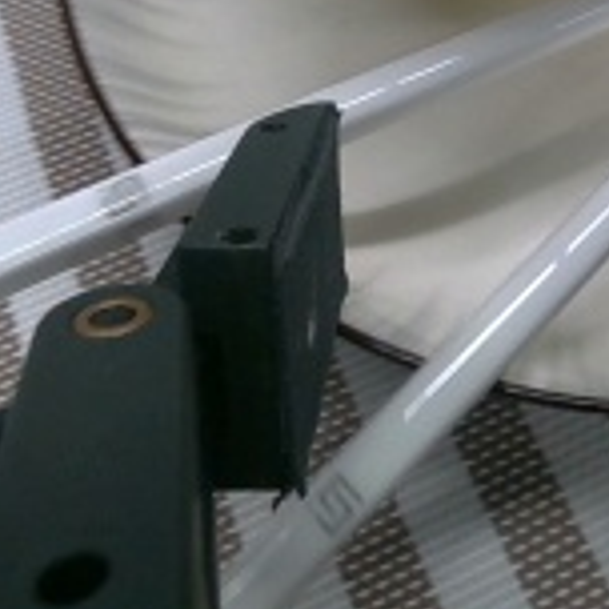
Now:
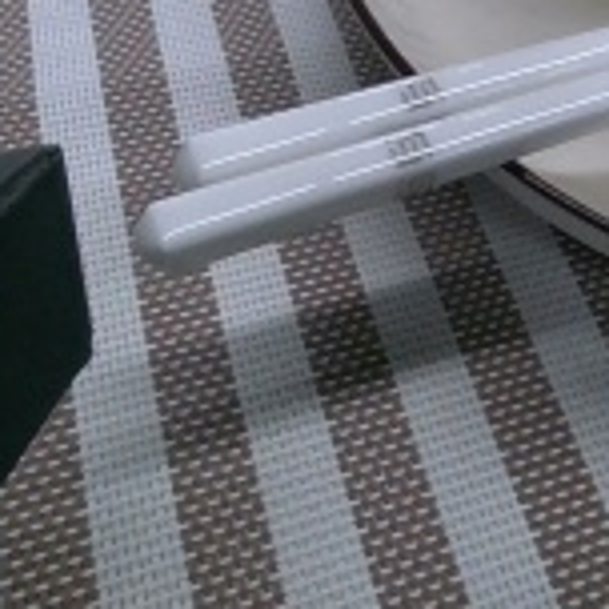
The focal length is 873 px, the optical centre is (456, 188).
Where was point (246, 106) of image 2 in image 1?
[54, 175]
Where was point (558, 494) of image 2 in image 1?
[382, 568]
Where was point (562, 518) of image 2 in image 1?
[386, 593]
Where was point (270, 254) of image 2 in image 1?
hidden
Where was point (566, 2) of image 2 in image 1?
out of view
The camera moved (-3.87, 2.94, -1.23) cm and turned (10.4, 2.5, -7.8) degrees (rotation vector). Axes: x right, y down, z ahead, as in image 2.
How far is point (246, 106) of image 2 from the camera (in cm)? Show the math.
In image 1: (54, 175)
Lens distortion: small
Corrected for the turn = (54, 175) rotated by (-10.4, -2.5, 7.8) degrees = (-2, 277)
Shift in x = -2 - 246 = -248 px
Pixels from centre = -2 - 456 = -458 px
Depth = (focal length * move right - pixels from centre * move ahead) / shift = (873 * (-3.87) - (-458) * (-1.23)) / (-248) = (-3378.51 - 563.34) / (-248) = -3941.85 / (-248) = 15.9 cm
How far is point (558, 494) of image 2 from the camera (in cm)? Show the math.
In image 1: (382, 568)
Lens distortion: small
Corrected for the turn = (382, 568) rotated by (-10.4, -2.5, 7.8) degrees = (266, 759)
Shift in x = 266 - 558 = -292 px
Pixels from centre = 266 - 456 = -190 px
Depth = (focal length * move right - pixels from centre * move ahead) / shift = (873 * (-3.87) - (-190) * (-1.23)) / (-292) = (-3378.51 - 233.7) / (-292) = -3612.21 / (-292) = 12.4 cm
